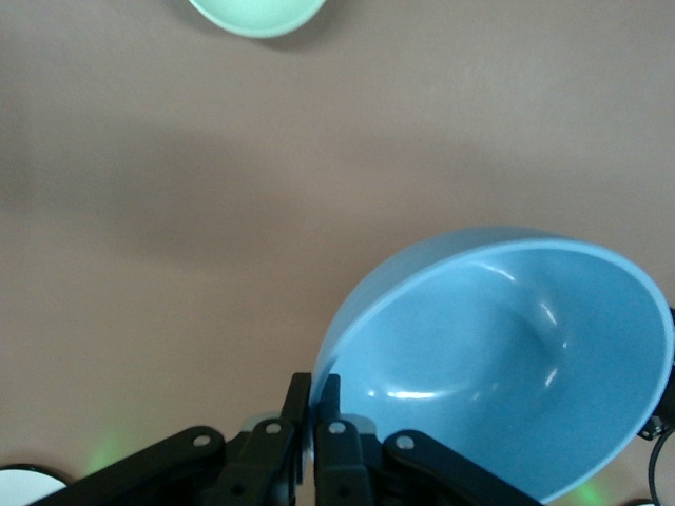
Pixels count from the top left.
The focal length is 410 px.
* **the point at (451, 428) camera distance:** 0.192 meters
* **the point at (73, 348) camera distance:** 0.487 meters
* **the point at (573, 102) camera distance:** 0.434 meters
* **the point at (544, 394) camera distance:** 0.182 meters
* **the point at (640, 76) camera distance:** 0.430 meters
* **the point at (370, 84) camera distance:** 0.404 meters
